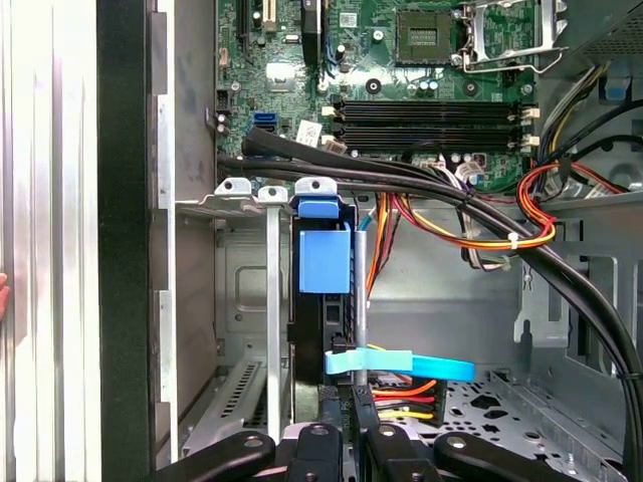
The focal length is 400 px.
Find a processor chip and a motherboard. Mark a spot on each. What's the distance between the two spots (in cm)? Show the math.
Processor chip: at (423, 32), depth ≈ 30.2 cm
Motherboard: at (356, 77), depth ≈ 30.3 cm
Gap across the image ≈ 6.2 cm
Depth gap = 30.3 - 30.2 = 0.1 cm
Total distance = √(gap across the image² + depth gap²) = √(6.2² + 0.1²) = 6.2 cm
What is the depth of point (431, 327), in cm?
32.5
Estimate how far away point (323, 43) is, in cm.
27.8
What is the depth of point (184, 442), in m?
0.185
